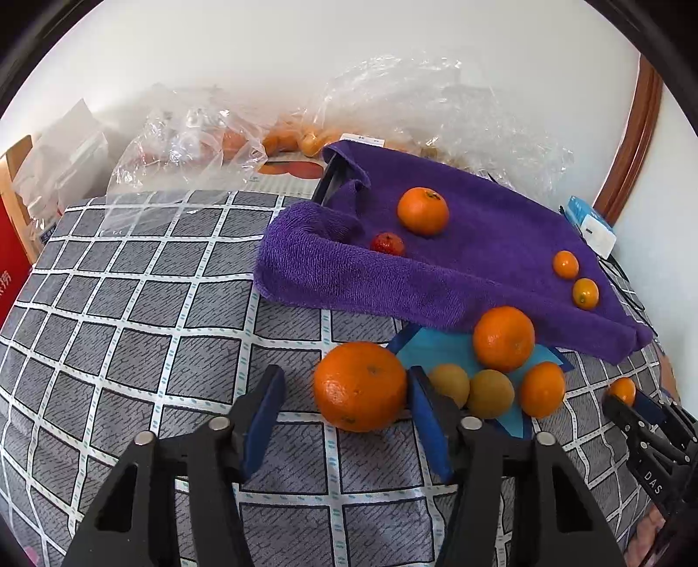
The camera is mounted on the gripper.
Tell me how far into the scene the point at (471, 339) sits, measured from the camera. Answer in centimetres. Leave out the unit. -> 15
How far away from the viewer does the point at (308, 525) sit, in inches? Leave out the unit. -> 3
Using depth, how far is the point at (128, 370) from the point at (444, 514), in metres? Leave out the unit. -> 0.17
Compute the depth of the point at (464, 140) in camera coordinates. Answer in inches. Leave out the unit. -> 13
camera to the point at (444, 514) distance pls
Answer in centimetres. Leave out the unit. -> 8
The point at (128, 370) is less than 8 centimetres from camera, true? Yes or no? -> no
